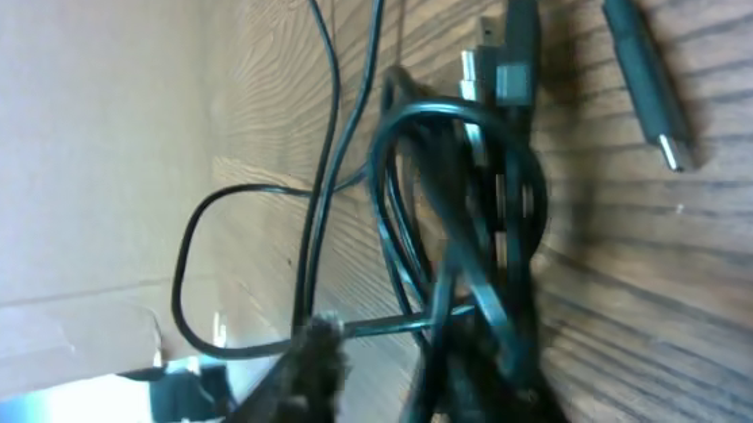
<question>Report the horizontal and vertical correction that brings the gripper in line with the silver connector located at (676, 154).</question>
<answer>58 millimeters to the right; 38 millimeters up.</answer>
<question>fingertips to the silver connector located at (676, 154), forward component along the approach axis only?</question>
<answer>12 millimeters.</answer>
